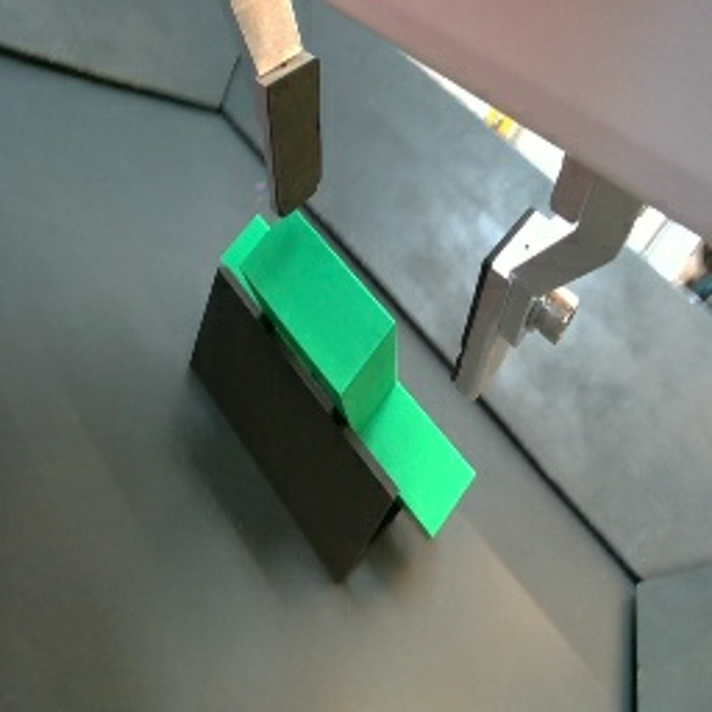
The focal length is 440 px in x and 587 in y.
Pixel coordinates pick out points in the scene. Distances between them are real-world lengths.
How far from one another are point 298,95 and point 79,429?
0.448ft

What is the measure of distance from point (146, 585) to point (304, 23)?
53.3cm

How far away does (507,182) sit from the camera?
452mm

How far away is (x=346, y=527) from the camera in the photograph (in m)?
0.194

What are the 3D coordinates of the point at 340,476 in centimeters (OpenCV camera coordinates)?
(-0.3, 3.9, 19.2)

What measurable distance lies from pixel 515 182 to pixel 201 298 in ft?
1.106

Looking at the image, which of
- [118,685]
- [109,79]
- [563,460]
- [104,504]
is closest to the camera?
[118,685]

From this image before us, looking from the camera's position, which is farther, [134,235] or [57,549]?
[134,235]

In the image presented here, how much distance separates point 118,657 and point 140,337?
0.419ft

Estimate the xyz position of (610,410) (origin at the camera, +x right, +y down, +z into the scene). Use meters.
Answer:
(0.231, 0.034, 0.379)

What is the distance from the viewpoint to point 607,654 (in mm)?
271

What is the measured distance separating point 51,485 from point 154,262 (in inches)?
5.59

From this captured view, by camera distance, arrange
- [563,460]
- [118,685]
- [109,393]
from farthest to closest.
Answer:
[563,460] > [109,393] > [118,685]

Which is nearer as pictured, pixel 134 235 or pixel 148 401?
pixel 148 401

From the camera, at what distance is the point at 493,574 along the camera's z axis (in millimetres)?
263

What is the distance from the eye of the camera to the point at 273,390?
20.7 centimetres

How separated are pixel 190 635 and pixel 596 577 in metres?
0.295

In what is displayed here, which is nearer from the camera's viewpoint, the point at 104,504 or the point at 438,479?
the point at 104,504

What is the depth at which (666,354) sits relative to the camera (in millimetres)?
390

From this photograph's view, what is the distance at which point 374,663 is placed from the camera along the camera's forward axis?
0.186 m

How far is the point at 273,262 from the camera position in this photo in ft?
0.585

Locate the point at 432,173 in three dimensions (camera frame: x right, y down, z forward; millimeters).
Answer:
(90, -148, 463)

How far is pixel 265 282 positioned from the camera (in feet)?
0.579
